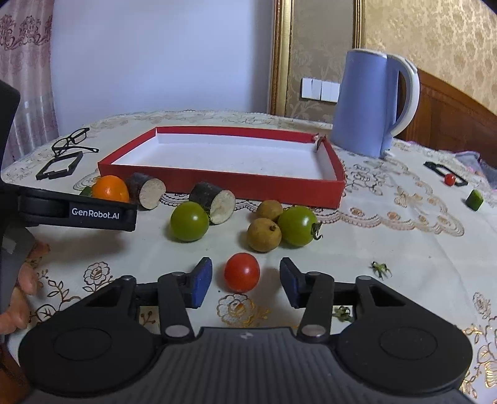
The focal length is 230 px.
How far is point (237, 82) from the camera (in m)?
0.935
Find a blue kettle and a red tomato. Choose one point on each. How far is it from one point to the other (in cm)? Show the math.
Blue kettle: pixel (366, 124), depth ≈ 40.7 cm
Red tomato: pixel (242, 271), depth ≈ 15.1 cm
Difference across the image ≈ 32.6 cm
Depth difference = 40.7 − 15.1 = 25.6 cm
Distance = √(difference across the image² + depth difference²) = √(32.6² + 25.6²) = 41.5 cm
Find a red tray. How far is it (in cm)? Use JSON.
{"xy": [261, 164], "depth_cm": 34.3}
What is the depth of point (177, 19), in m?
0.761
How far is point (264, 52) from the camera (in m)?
0.861
